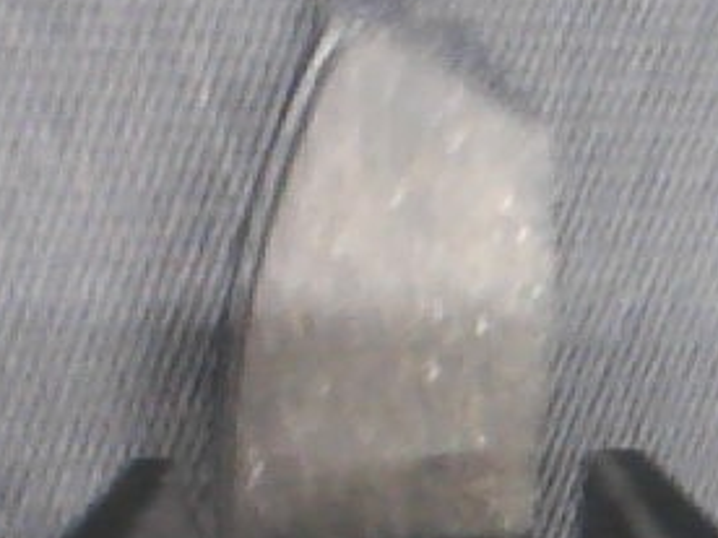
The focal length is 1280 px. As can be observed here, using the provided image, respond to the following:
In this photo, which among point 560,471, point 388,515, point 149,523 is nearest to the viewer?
point 149,523

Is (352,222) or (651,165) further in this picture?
(651,165)

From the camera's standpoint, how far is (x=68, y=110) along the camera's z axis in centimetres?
13.6

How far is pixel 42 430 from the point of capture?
0.141m

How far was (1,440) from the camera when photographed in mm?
140

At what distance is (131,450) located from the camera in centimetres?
14.2

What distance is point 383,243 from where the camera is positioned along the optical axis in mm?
126

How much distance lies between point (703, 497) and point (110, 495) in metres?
0.076

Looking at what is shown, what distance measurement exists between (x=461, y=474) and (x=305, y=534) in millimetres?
17

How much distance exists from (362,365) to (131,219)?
3.1 cm

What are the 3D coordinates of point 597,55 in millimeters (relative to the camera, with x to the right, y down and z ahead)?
(27, -24, 143)

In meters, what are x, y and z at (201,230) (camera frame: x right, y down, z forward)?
(-0.017, -0.004, 0.140)

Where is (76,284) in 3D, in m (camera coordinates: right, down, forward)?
(-0.030, 0.002, 0.139)

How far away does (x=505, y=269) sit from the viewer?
12.7 centimetres

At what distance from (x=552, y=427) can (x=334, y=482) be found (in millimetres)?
32

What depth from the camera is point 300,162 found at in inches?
4.87

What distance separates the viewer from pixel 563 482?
15.0 cm

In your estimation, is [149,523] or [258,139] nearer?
[149,523]

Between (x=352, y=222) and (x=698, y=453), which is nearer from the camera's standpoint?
(x=352, y=222)

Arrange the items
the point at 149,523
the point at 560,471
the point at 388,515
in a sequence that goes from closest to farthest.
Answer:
the point at 149,523, the point at 388,515, the point at 560,471

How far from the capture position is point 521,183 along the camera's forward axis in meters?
0.127

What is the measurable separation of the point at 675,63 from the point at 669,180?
0.013 meters

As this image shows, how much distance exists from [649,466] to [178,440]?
0.052 meters
